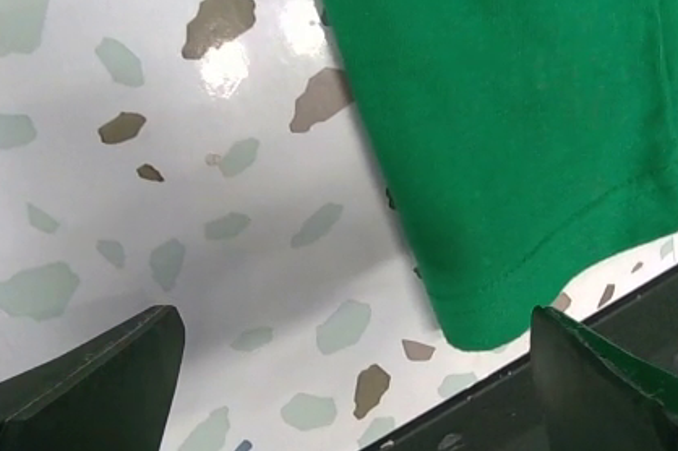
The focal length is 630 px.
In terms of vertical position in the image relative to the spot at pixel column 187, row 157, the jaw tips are further down.
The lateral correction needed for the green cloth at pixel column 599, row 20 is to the right.
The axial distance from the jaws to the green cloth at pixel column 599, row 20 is 3.0 in.
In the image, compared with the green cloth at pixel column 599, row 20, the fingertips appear lower.
